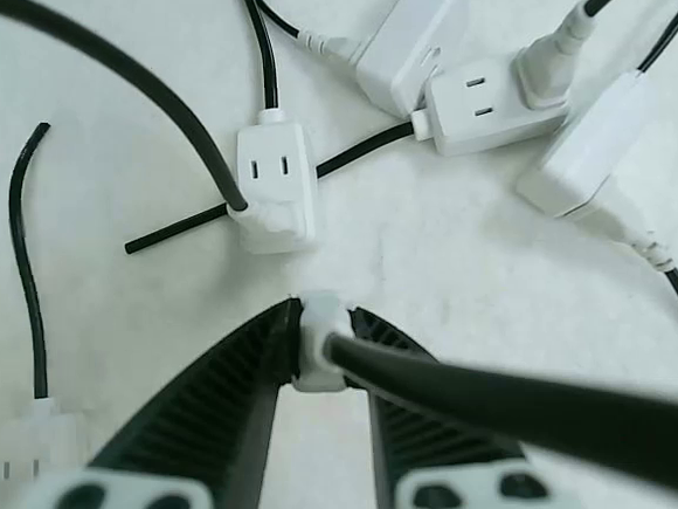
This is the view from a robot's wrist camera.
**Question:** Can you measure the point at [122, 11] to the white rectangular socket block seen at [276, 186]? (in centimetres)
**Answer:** 13.3 cm

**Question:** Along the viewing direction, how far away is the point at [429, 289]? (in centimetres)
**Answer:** 21.1 cm

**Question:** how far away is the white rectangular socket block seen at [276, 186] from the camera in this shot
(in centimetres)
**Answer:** 20.2 cm

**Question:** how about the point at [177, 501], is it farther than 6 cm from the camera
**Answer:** yep

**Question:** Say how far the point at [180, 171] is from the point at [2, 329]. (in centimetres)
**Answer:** 10.8 cm

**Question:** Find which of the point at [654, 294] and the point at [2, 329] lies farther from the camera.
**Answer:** the point at [2, 329]

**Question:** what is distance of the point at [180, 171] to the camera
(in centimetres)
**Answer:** 23.5 cm

